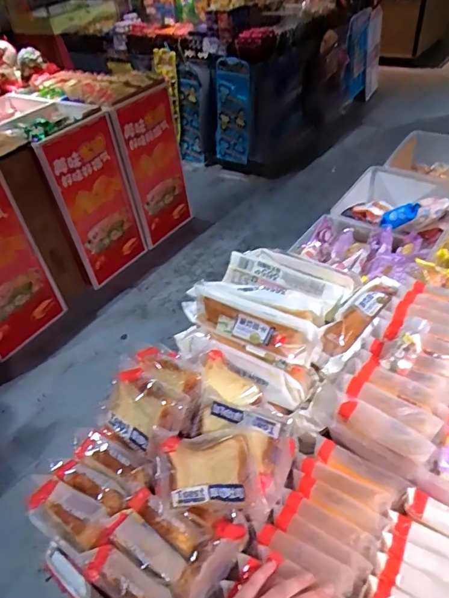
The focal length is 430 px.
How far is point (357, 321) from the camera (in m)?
0.693
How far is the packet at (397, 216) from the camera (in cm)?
99.4
